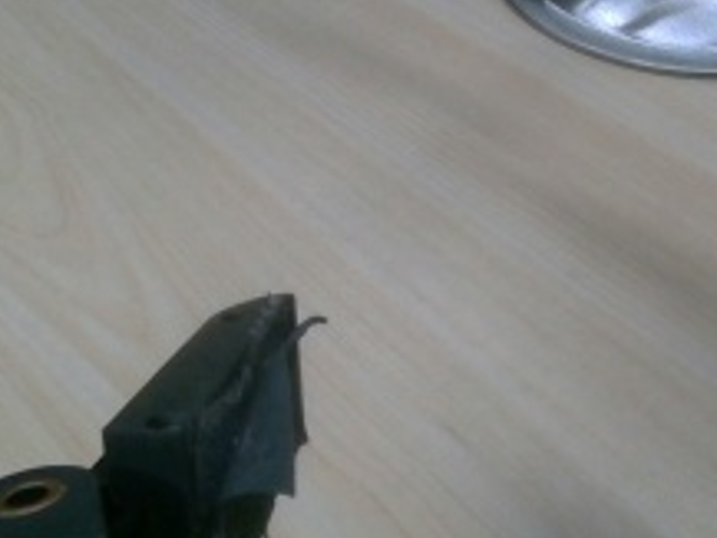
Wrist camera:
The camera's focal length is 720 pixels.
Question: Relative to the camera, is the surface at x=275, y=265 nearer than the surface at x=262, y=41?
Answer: Yes.

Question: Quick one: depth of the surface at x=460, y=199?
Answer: Estimated at 185 mm.

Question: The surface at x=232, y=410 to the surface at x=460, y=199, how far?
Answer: It comes to 121 mm.

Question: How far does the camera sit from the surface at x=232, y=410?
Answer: Somewhere near 76 mm.

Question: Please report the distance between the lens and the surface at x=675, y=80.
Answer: It's 195 mm away.

